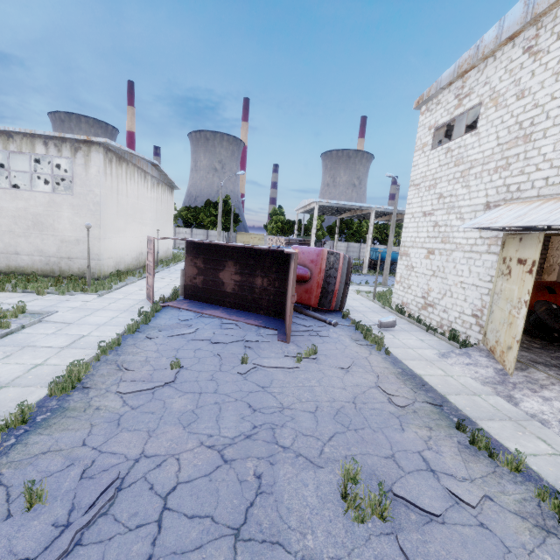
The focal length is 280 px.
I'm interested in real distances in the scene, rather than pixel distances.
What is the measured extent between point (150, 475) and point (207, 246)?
10214 mm

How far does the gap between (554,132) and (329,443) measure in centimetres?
1062

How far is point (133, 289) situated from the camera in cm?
1573

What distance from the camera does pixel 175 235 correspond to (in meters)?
48.6

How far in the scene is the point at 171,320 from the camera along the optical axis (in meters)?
11.0

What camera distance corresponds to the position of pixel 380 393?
6906 mm

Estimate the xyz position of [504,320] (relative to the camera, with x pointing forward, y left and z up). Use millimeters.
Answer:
(8531, -6838, -1240)

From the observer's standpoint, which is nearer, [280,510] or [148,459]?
[280,510]

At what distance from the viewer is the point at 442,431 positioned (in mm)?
5641

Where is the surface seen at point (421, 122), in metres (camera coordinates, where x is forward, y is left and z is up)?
(14.79, -7.46, 8.34)

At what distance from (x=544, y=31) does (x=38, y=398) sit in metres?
16.7

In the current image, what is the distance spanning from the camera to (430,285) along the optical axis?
1320cm

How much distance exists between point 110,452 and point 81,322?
7136 millimetres

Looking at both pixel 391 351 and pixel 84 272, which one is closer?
pixel 391 351

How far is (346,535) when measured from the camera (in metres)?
3.44

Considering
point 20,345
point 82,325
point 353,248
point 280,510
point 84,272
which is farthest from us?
point 353,248

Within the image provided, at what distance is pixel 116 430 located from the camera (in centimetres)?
492

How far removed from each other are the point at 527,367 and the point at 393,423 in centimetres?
568

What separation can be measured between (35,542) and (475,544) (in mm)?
5192

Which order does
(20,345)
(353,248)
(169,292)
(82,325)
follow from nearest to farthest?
(20,345)
(82,325)
(169,292)
(353,248)

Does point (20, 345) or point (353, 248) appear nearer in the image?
point (20, 345)

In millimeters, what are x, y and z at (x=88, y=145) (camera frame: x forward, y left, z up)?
(15773, 10770, 7566)

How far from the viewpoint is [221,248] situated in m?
12.9
